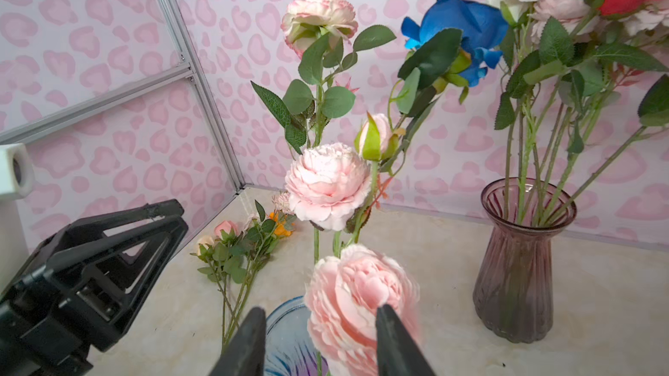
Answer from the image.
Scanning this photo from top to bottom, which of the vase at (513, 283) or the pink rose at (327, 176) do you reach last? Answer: the vase
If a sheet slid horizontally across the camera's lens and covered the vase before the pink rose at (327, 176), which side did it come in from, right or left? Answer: right
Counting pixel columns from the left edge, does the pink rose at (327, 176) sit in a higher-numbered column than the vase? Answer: no
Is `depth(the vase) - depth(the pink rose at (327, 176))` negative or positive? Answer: positive
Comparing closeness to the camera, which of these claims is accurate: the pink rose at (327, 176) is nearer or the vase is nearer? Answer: the pink rose is nearer
